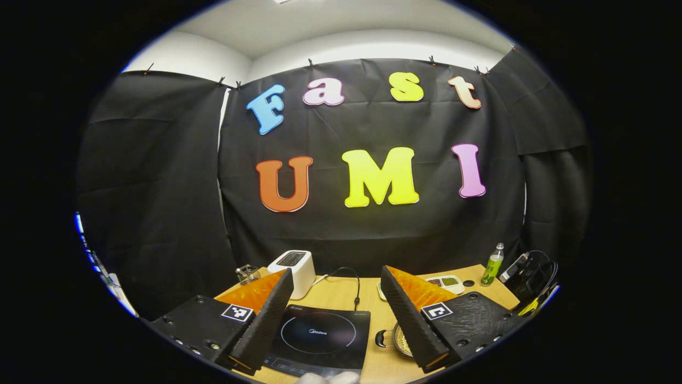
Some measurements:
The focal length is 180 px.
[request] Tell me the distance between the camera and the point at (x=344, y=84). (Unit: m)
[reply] That's 0.806 m.
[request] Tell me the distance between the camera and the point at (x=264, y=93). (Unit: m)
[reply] That's 0.876 m.
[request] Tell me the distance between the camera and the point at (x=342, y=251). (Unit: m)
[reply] That's 0.790 m.
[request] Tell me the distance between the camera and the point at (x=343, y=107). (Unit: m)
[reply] That's 0.813 m.
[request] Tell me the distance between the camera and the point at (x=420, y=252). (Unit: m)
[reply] That's 0.733 m.
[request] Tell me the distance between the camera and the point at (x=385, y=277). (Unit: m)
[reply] That's 0.137 m.
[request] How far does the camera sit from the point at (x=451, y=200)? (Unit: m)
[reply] Its depth is about 0.703 m.
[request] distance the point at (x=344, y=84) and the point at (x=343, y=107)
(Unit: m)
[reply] About 0.185 m.
